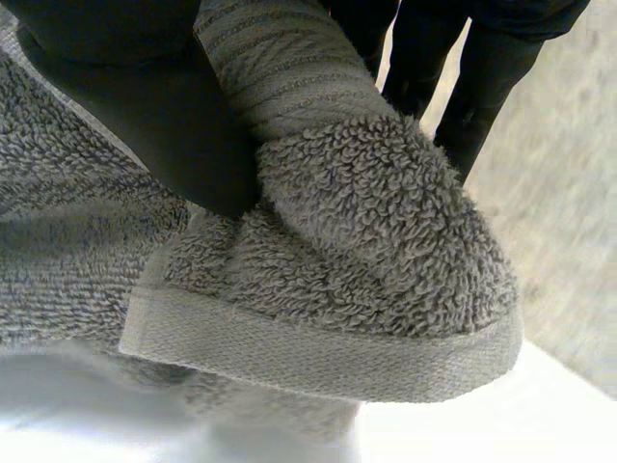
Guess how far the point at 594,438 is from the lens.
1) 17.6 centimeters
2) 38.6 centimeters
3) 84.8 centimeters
2) 38.6 centimeters

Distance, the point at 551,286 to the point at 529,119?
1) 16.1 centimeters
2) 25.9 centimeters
2) 25.9 centimeters

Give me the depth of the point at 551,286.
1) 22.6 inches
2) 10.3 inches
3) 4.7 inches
1) 22.6 inches

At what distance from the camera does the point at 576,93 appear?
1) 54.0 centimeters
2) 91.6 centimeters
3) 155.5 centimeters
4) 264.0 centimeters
1) 54.0 centimeters

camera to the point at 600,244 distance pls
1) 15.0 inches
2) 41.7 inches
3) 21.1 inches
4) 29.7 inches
3) 21.1 inches

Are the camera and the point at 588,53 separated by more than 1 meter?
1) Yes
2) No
2) No

